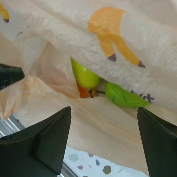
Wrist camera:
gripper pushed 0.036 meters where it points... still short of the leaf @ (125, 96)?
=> no
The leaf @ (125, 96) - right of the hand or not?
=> yes
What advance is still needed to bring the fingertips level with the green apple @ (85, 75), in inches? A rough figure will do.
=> 2 inches
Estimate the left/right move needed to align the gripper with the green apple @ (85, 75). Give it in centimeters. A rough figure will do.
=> left 2 centimeters
